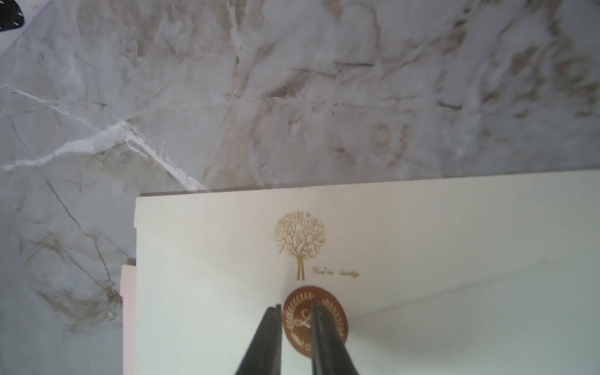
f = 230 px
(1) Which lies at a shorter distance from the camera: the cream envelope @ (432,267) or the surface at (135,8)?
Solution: Comparing the cream envelope @ (432,267) and the surface at (135,8), the smaller distance from the camera belongs to the cream envelope @ (432,267).
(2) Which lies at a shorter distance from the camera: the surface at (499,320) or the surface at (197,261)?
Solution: Comparing the surface at (499,320) and the surface at (197,261), the smaller distance from the camera belongs to the surface at (499,320).
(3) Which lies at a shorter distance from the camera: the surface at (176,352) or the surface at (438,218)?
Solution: Comparing the surface at (176,352) and the surface at (438,218), the smaller distance from the camera belongs to the surface at (438,218).
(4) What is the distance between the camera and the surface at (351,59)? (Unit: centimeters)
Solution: The surface at (351,59) has a depth from the camera of 9.5 cm.
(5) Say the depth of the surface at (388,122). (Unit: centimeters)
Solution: The distance between the lens and the surface at (388,122) is 9.2 cm.
